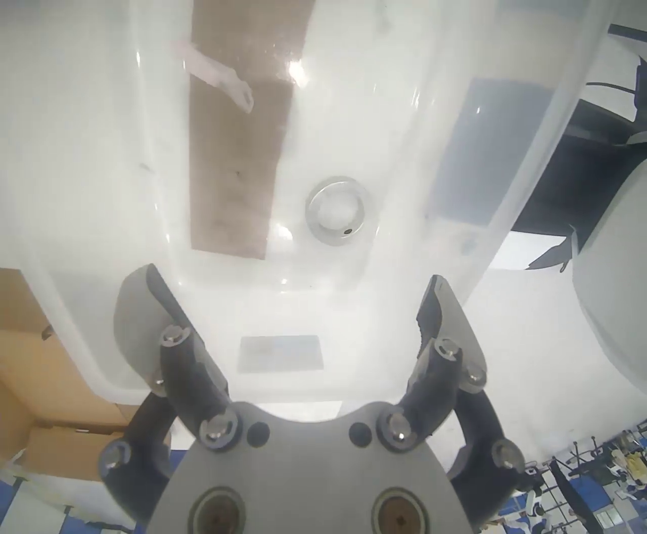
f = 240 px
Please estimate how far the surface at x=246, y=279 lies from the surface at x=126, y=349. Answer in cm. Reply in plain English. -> About 14.6 centimeters, straight-line.
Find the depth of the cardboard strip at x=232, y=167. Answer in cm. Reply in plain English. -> The camera is 17.0 centimeters from the cardboard strip at x=232, y=167.
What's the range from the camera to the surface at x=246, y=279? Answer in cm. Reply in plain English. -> About 22.3 centimeters from the camera.
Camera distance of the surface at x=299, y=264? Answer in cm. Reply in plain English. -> It's about 21.9 centimeters away.
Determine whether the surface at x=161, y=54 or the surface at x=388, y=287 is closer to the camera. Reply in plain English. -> The surface at x=161, y=54.
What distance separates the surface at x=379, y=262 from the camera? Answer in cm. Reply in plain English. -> I'd say 22.3 centimeters.
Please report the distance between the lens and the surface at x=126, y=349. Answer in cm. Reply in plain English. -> It's roughly 7.8 centimeters from the lens.
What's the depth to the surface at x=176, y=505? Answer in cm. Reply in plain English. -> Its depth is about 4.6 centimeters.
